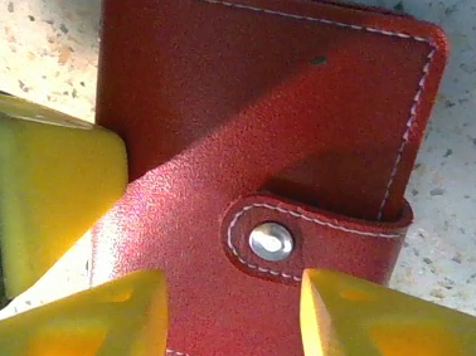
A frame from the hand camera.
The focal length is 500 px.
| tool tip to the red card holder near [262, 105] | 3.8 centimetres |
